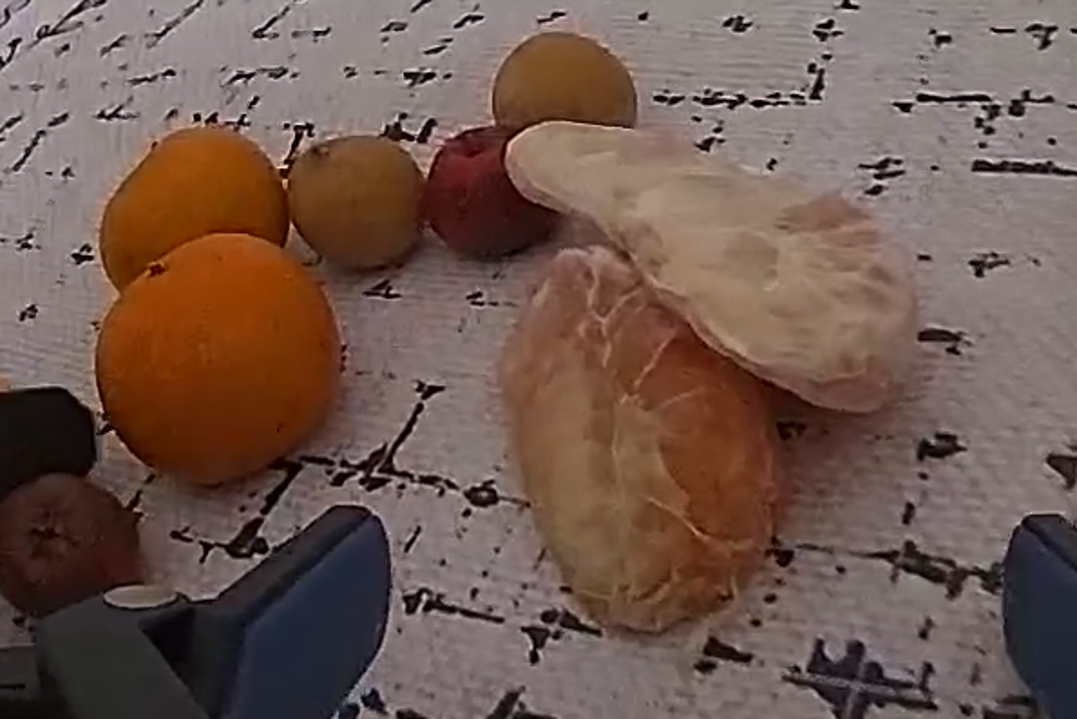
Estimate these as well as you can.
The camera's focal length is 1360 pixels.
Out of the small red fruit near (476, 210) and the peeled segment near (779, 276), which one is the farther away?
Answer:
the small red fruit
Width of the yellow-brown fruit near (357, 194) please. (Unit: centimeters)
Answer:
approx. 2.6 cm
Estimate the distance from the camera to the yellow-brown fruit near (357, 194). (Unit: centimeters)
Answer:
approx. 24.8 cm
